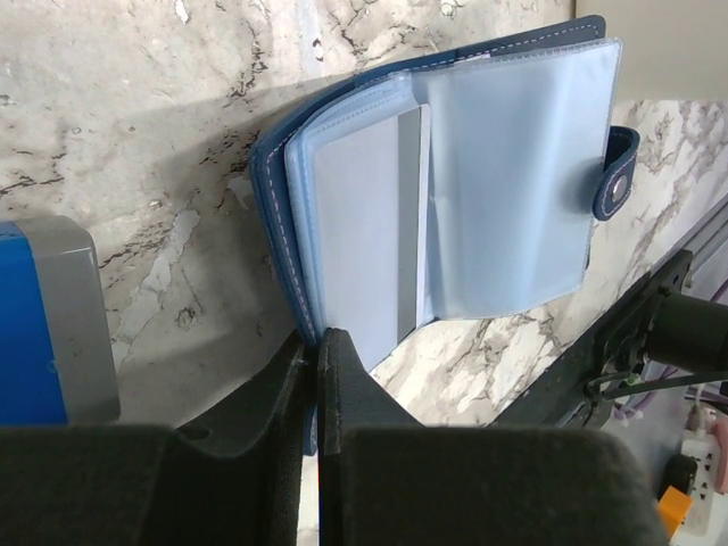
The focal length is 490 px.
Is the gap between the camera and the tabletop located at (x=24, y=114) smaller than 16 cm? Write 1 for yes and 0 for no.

1

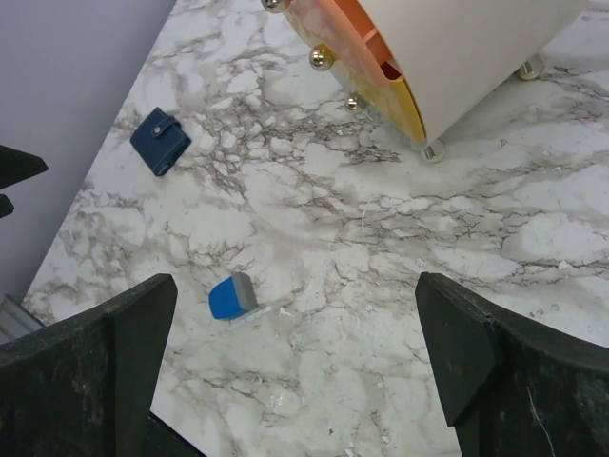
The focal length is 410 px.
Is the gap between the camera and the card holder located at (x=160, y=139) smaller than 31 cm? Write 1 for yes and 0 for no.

0

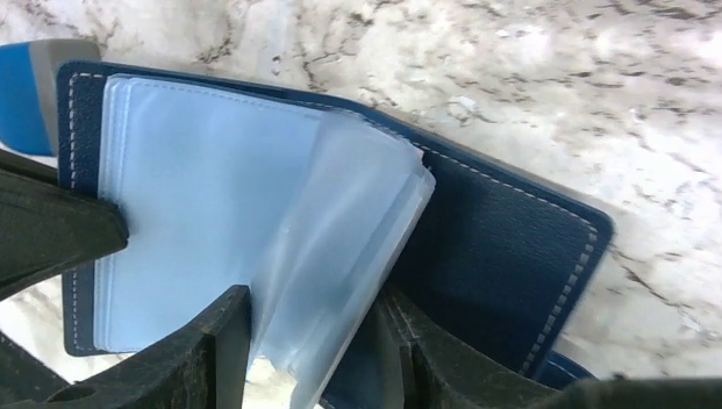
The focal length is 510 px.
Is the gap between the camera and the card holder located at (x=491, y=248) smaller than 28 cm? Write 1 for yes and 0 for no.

1

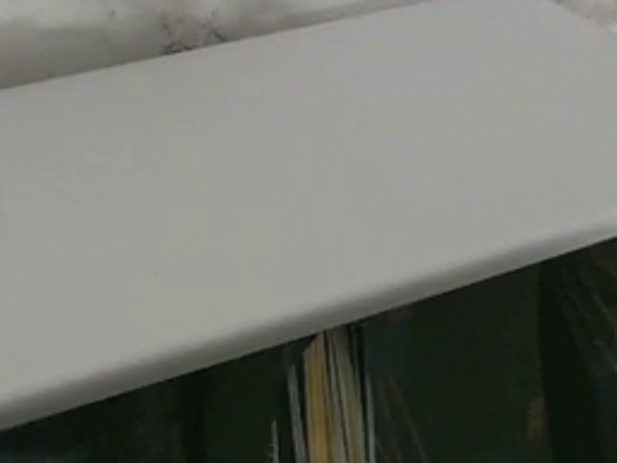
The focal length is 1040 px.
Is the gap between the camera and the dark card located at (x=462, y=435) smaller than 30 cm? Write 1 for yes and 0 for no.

1

